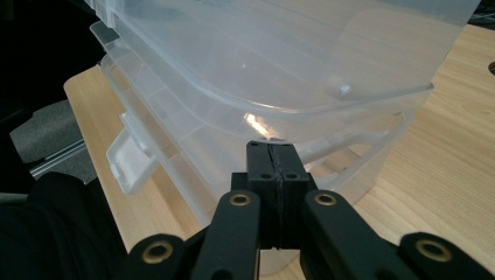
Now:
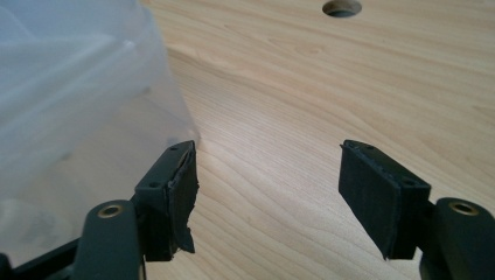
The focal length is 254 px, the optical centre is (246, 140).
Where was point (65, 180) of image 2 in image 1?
hidden
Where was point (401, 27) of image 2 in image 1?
out of view
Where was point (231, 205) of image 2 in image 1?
hidden
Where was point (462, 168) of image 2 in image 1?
out of view
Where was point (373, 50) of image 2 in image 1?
out of view
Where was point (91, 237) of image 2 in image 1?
on the gripper
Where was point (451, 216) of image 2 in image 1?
on the gripper
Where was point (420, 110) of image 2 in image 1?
out of view
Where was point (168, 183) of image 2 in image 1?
on the gripper
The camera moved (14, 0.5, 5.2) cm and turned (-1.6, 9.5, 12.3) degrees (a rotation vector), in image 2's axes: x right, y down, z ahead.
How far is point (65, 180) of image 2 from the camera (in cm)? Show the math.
Match in image 1: hidden, so can't triangulate
Estimated depth ~ 14.4 cm
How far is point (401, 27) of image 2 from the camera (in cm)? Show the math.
Match in image 1: out of view, so can't triangulate
Estimated depth ~ 29.1 cm
